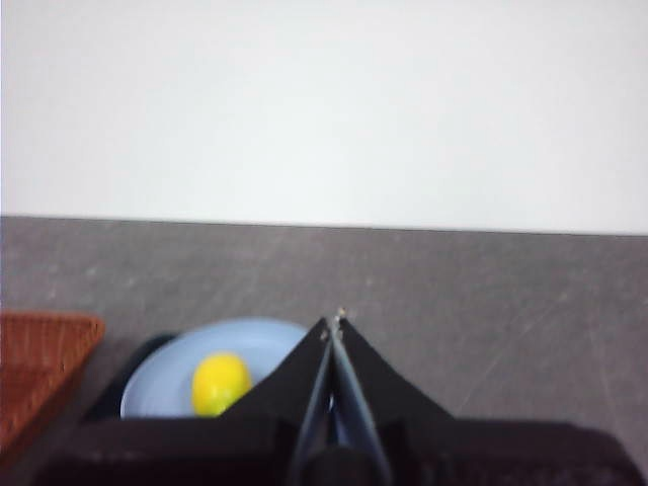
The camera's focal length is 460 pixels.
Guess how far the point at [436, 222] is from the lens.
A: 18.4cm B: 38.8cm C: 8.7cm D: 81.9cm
D
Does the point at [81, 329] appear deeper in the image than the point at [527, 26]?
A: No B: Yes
A
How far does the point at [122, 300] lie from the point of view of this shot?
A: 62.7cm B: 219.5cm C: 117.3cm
A
